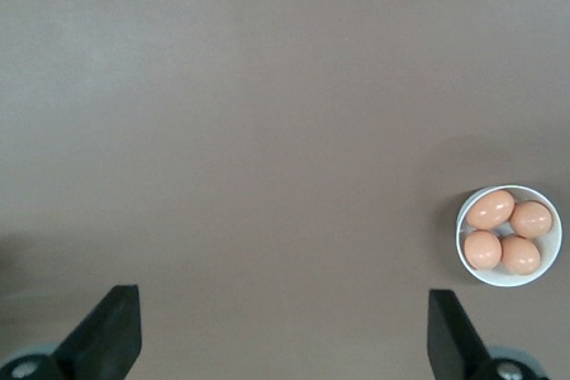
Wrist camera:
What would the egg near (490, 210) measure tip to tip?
Best guess, 57 mm.
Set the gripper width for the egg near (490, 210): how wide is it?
Something like 35 mm.
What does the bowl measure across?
I'd say 116 mm.
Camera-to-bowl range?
555 mm, roughly.
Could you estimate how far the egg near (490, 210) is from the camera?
552 mm.
